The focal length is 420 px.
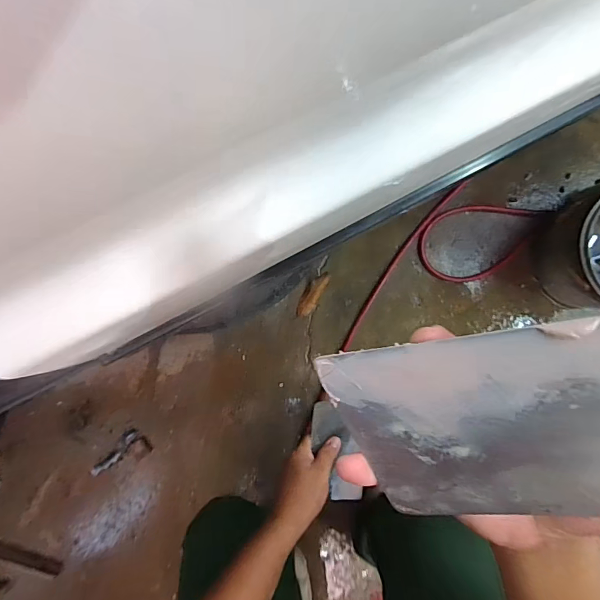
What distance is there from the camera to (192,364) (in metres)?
1.01

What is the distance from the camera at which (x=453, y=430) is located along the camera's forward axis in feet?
0.65

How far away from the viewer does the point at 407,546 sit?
509mm

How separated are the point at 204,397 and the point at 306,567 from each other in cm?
44.5

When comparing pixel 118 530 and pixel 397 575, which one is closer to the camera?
pixel 397 575

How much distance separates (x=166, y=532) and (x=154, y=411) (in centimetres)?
28.8

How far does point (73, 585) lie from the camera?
3.364 ft

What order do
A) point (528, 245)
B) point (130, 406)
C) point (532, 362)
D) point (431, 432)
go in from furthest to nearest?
point (130, 406) → point (528, 245) → point (431, 432) → point (532, 362)

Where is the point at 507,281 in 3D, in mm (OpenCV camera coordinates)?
(451, -40, 921)

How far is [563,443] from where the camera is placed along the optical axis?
0.18m

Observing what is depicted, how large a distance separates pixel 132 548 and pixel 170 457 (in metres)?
0.24

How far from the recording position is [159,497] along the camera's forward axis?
1.01 m

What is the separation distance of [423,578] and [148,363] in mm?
744

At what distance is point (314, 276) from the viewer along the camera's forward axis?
966 millimetres

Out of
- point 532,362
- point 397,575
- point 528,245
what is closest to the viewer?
point 532,362

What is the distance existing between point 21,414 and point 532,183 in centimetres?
129.8

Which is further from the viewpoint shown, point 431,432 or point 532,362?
point 431,432

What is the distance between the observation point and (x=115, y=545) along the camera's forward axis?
1.02 meters

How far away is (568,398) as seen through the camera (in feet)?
0.56

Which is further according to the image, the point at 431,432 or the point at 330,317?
the point at 330,317

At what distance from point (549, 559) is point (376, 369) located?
0.602ft

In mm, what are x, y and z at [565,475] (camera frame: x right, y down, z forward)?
(118, 78, 188)

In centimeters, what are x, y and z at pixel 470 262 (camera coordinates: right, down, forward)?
(37.8, -8.3, 94.3)
